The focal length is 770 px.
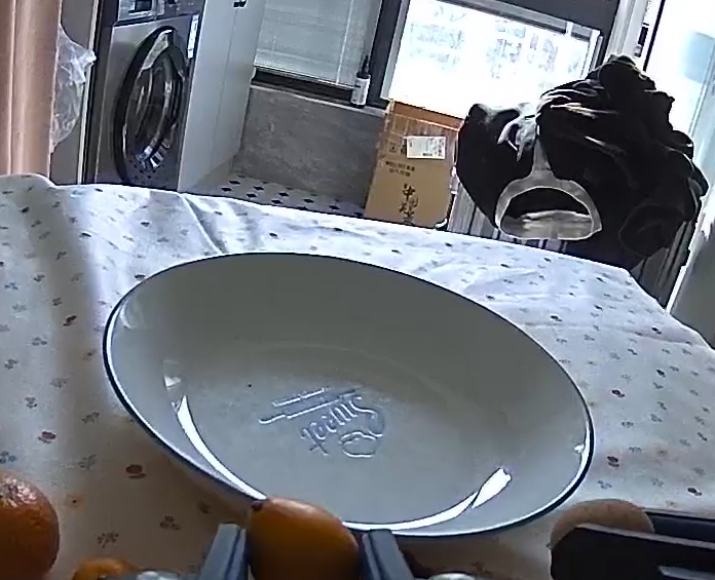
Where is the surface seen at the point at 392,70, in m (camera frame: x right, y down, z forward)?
(0.141, -0.844, 2.846)

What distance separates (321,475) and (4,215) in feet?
1.000

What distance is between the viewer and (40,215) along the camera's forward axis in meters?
0.462

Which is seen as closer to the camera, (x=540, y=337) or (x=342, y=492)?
(x=342, y=492)

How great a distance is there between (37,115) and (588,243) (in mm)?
990

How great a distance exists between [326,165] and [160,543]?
2.710 metres

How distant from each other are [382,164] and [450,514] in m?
2.354

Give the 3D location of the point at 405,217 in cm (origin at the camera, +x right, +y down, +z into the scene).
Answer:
(16.3, -24.9, 259.9)

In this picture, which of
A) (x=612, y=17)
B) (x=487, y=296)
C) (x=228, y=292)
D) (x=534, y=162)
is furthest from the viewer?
(x=612, y=17)

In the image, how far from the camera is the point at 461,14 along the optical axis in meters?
2.762

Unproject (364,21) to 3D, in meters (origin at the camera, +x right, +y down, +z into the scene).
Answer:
(0.035, -1.039, 2.820)

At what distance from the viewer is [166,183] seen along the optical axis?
216.8 centimetres

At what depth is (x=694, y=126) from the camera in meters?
1.550

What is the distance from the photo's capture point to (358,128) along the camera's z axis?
2.811m

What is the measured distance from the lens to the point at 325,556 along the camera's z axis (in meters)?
0.135

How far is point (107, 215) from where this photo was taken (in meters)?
0.478

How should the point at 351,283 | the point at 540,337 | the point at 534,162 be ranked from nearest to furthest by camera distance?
1. the point at 351,283
2. the point at 540,337
3. the point at 534,162

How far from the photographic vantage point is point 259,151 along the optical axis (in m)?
2.921

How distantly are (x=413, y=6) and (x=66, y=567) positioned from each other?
9.268ft

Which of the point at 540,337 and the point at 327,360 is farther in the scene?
the point at 540,337

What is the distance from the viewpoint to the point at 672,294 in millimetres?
1398

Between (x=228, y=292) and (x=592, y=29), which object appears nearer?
(x=228, y=292)

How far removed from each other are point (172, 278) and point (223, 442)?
0.089 meters
